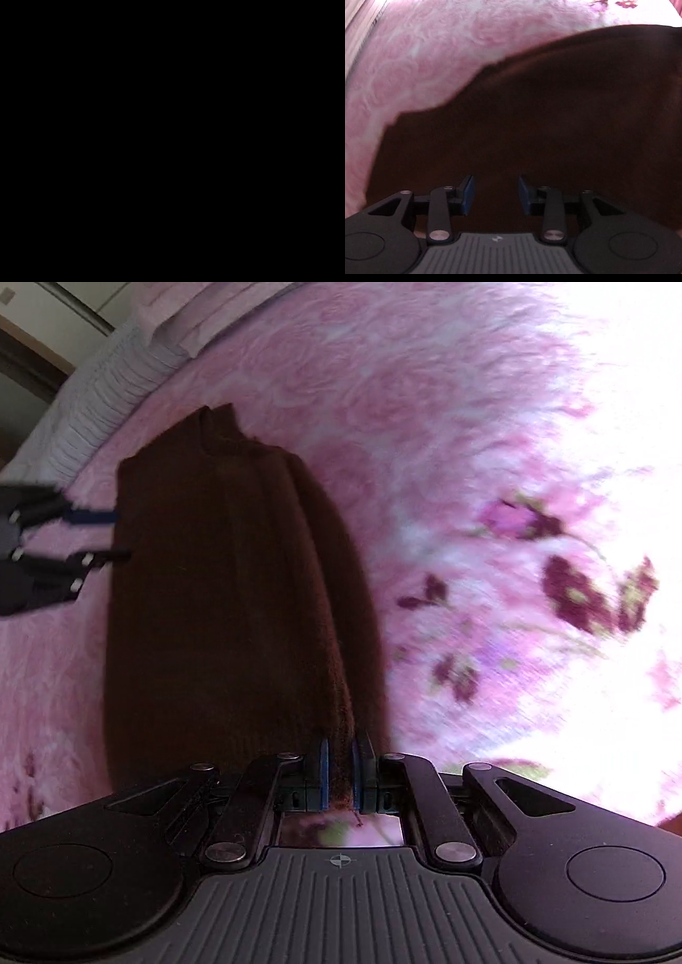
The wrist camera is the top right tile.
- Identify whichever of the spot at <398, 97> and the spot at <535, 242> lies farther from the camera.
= spot at <398, 97>
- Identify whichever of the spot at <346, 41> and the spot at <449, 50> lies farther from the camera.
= spot at <346, 41>
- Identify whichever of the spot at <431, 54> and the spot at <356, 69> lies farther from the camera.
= spot at <356, 69>
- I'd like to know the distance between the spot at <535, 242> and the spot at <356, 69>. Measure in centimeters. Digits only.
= 67.4
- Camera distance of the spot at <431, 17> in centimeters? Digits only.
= 39.7
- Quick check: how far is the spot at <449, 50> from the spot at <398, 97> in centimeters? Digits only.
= 13.9
